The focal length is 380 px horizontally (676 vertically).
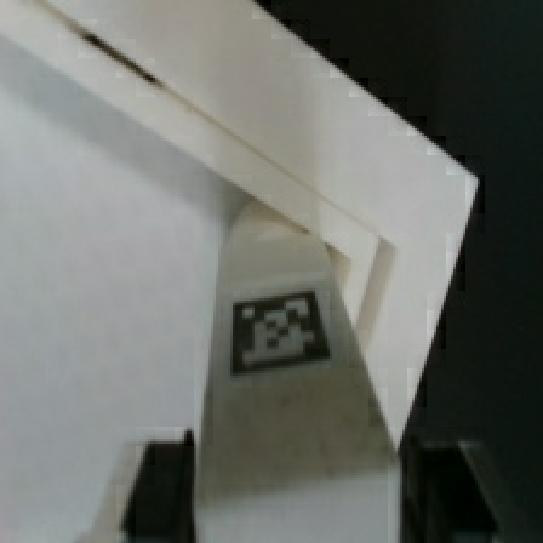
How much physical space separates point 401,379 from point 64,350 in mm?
120

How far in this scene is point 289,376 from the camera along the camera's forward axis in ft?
0.234

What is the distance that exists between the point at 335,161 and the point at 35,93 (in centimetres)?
9.7

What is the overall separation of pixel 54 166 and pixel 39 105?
0.012m

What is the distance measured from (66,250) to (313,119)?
0.296ft

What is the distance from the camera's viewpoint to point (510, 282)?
15.8 cm

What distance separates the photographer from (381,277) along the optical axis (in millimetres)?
121

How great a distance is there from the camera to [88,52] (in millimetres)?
99

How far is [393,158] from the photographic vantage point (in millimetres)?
114

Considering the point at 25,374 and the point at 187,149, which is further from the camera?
the point at 25,374

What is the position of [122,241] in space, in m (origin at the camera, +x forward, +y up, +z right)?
(0.136, 0.005, -0.054)

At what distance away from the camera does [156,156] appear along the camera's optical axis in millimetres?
131

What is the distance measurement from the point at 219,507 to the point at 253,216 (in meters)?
0.080

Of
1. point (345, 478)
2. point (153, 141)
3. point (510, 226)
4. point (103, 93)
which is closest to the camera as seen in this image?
point (345, 478)

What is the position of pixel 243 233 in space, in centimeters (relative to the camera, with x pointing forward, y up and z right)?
(12.2, 0.6, -1.0)

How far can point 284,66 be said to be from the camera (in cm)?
10.5

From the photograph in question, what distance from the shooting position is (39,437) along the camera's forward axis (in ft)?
0.481

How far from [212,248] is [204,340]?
0.83 inches

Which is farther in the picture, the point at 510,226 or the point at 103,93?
the point at 510,226

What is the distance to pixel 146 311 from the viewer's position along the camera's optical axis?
14.1cm

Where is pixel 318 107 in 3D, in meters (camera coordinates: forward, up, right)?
(0.108, 0.025, 0.012)

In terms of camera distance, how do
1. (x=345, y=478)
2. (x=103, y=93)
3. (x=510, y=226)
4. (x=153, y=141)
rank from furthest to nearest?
(x=510, y=226) > (x=153, y=141) > (x=103, y=93) > (x=345, y=478)

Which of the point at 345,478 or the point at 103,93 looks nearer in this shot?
the point at 345,478
